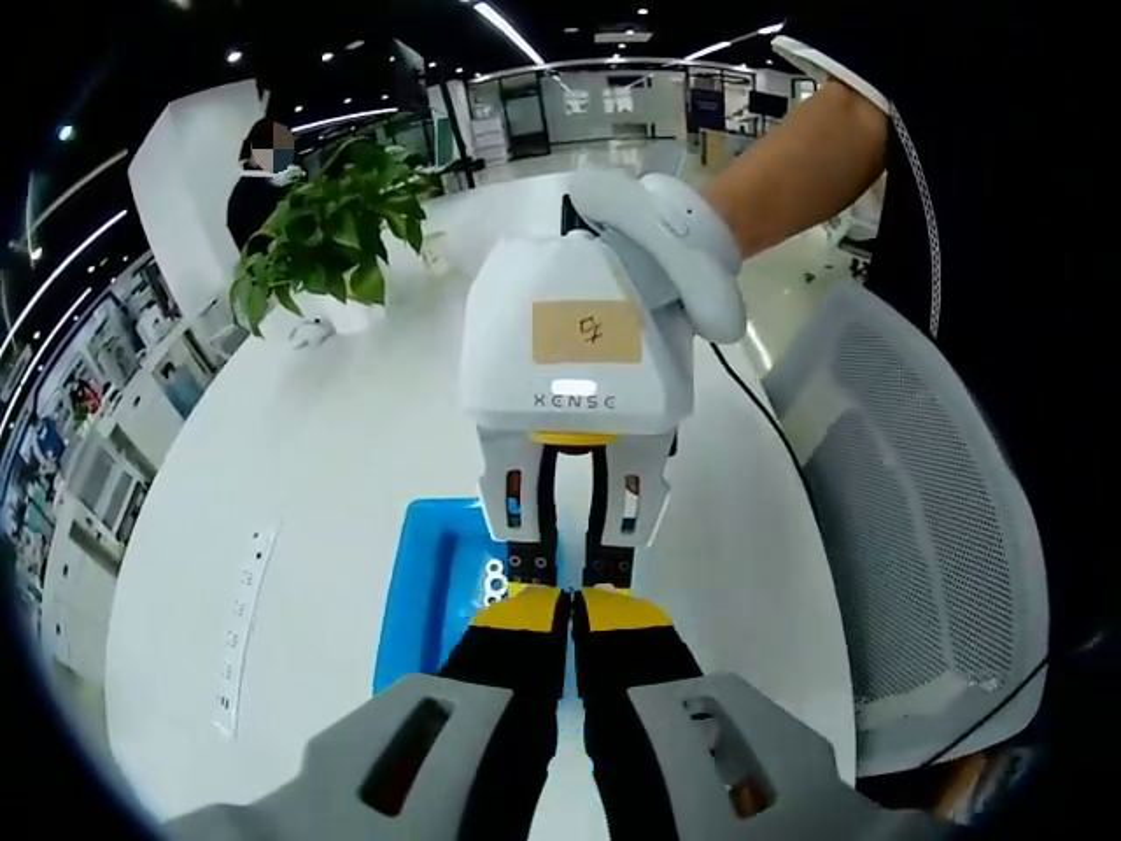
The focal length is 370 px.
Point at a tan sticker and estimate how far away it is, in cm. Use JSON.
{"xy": [573, 332], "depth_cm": 8.5}
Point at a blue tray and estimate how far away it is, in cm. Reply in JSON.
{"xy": [445, 547], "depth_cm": 29.8}
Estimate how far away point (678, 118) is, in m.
4.319
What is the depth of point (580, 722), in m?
0.194
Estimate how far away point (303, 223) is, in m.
0.401
